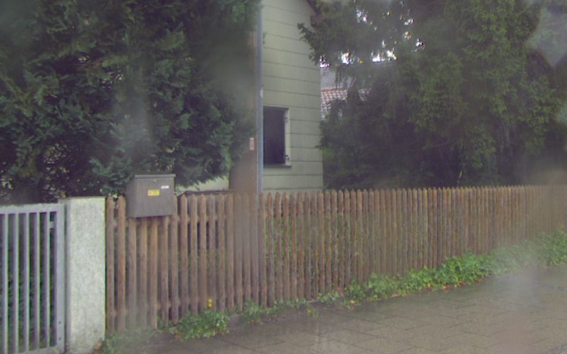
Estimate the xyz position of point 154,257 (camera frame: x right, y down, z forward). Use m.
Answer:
(-1.22, 0.73, 6.37)

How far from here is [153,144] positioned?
18.0ft

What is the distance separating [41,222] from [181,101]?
155 cm

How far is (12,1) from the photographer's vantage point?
443 centimetres

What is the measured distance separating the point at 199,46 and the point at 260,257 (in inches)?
95.4

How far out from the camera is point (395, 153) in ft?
51.4

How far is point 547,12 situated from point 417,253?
5951mm

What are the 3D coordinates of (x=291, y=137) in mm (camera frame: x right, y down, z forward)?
(152, -754, 13672)

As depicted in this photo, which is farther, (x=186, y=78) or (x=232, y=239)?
(x=232, y=239)

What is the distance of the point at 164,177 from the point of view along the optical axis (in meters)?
5.16

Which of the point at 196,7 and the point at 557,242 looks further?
the point at 557,242

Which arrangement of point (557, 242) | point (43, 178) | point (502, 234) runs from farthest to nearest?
1. point (557, 242)
2. point (502, 234)
3. point (43, 178)

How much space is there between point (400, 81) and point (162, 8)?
21.3 feet

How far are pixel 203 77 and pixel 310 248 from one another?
8.54 feet

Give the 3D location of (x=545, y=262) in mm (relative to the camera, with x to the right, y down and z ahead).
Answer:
(3458, 1089, 9377)

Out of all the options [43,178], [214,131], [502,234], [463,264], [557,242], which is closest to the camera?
[214,131]

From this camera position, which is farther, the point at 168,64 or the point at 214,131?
the point at 214,131

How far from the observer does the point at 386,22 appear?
11581 millimetres

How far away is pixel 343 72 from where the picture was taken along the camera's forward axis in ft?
43.1

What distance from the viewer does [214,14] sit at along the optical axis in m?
5.35

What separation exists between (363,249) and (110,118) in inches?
122

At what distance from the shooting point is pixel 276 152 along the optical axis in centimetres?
1345

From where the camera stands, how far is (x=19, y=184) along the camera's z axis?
17.8 feet
